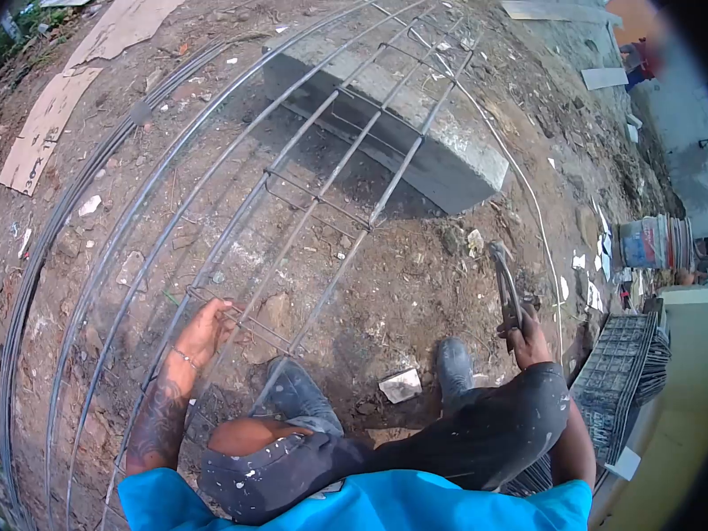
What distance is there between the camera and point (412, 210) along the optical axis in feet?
2.23

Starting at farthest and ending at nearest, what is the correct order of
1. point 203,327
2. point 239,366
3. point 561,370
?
point 239,366
point 203,327
point 561,370

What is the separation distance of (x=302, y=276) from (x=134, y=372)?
19.62 inches

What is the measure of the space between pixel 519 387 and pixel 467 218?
21.87 inches

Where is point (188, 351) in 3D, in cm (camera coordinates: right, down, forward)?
(-21.7, 11.4, 30.0)

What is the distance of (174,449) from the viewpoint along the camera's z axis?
0.772 feet

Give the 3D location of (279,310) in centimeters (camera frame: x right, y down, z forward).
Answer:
(-15.4, 9.4, 54.8)

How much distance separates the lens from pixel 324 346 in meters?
0.60

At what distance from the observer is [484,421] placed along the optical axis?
0.908 feet

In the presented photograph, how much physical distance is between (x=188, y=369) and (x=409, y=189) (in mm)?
622

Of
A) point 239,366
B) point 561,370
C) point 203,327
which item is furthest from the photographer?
point 239,366

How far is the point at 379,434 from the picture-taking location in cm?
60.8

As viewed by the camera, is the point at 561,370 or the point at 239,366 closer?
the point at 561,370

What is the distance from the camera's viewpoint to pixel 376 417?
599mm

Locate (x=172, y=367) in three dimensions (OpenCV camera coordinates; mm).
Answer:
(-237, 135, 283)

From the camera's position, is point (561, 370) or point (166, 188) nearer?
point (561, 370)

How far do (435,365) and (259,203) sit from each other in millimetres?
600

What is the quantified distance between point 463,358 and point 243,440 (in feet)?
1.96

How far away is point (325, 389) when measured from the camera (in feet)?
1.90

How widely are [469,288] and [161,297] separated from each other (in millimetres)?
768

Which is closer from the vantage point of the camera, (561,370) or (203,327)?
(561,370)

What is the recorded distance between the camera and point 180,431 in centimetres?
26.4

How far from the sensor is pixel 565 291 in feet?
2.87
